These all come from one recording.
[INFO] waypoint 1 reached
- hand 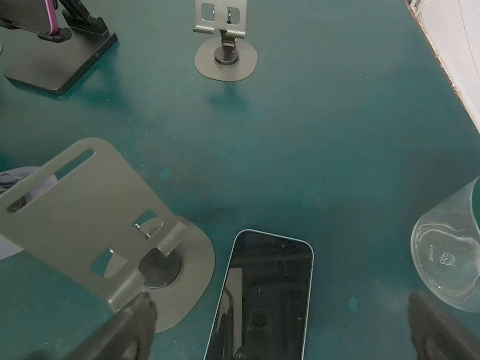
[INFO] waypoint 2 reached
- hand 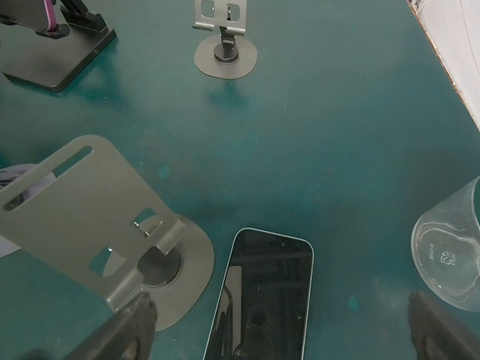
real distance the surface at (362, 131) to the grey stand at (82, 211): 27.8 cm
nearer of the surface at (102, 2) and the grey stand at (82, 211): The grey stand at (82, 211)
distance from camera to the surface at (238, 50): 35.8 cm
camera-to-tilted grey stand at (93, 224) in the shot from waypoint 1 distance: 16.0 cm
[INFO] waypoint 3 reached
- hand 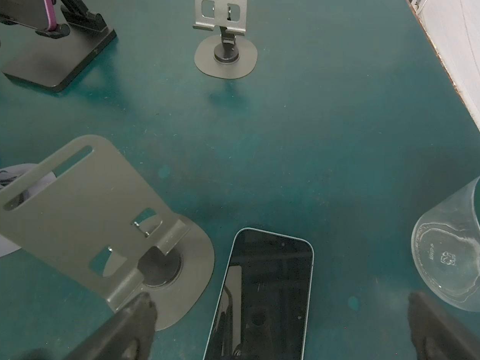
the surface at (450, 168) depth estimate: 26.6 cm
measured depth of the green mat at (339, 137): 28.8 cm
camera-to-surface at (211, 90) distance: 32.5 cm
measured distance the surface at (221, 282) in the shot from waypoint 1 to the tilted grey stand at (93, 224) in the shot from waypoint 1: 11.2 cm
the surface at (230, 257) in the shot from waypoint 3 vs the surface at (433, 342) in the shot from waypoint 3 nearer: The surface at (433, 342) in the shot from waypoint 3
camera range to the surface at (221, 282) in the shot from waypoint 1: 22.9 cm
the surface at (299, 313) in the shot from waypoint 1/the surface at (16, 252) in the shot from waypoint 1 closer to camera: The surface at (299, 313) in the shot from waypoint 1
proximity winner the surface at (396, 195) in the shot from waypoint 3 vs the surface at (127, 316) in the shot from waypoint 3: The surface at (127, 316) in the shot from waypoint 3
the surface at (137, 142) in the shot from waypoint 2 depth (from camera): 29.2 cm
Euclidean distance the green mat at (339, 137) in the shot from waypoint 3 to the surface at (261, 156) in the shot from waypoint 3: 9.6 cm
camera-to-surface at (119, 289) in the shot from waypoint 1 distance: 17.8 cm
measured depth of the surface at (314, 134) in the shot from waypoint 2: 29.2 cm
